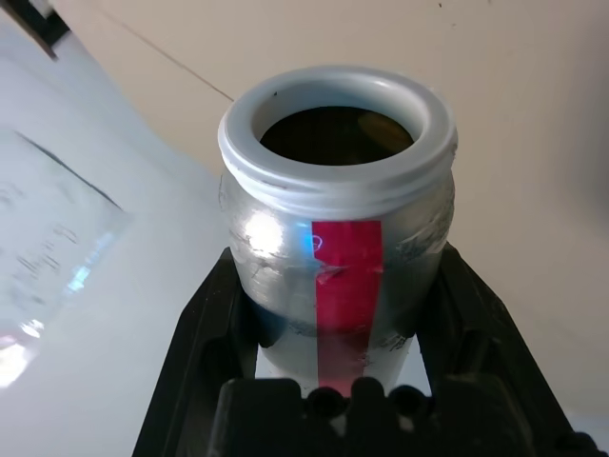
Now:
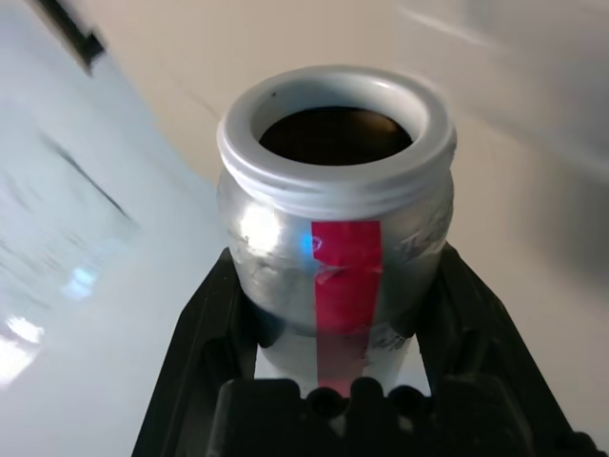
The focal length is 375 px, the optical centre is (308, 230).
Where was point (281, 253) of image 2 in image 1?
moved
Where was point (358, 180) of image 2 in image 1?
moved
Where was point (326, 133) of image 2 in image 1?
moved
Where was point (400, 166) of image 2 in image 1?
on the gripper
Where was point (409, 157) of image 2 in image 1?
on the gripper
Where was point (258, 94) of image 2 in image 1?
moved
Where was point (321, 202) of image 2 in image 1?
moved
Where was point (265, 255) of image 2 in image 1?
moved
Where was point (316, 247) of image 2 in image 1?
moved
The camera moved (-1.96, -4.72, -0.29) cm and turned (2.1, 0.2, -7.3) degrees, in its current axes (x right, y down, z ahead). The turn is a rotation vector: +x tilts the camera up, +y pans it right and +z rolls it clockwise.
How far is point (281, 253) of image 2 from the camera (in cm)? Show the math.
Same point in image 1: it moved, so can't triangulate
Depth by eye ~ 7.3 cm
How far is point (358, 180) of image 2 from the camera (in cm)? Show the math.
Same point in image 1: it moved, so can't triangulate
Depth by eye ~ 6.3 cm
